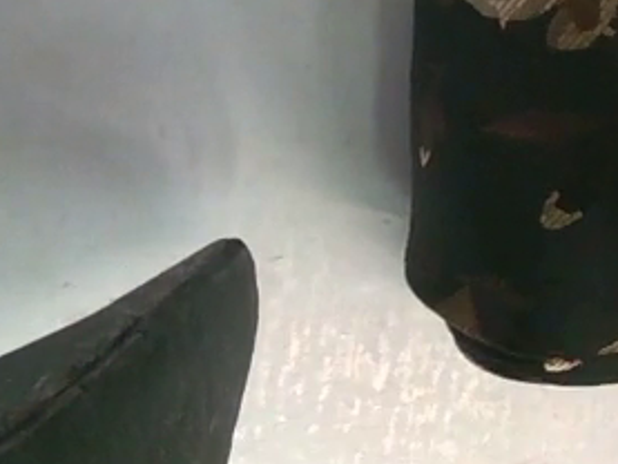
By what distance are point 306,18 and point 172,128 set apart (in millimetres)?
28

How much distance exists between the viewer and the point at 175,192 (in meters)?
0.17

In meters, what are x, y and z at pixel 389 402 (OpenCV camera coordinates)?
(0.016, 0.033, 0.192)

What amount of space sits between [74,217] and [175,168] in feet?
0.06

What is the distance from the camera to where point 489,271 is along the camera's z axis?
5.86 inches

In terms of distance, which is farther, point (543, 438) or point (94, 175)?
point (543, 438)

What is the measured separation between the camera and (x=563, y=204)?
144 mm

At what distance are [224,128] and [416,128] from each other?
0.107 feet

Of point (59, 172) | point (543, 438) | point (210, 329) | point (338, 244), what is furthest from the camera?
point (543, 438)

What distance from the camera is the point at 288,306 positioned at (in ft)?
0.58

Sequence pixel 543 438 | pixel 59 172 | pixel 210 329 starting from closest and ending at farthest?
pixel 210 329 → pixel 59 172 → pixel 543 438

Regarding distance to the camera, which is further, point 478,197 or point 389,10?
point 389,10

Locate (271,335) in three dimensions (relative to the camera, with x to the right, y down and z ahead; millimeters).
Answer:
(-6, 18, 179)

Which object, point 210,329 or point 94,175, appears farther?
point 94,175

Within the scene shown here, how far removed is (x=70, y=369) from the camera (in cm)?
10.3

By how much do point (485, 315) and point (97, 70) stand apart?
0.231 ft

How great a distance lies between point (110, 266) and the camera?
16.5cm

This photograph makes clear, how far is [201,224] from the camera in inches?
6.61

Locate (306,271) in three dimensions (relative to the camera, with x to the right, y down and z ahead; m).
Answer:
(0.000, 0.007, 0.177)

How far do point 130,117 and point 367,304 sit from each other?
0.184ft

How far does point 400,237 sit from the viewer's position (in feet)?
0.60

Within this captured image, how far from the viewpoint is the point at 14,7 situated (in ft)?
0.49

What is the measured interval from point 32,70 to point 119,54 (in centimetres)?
1.2
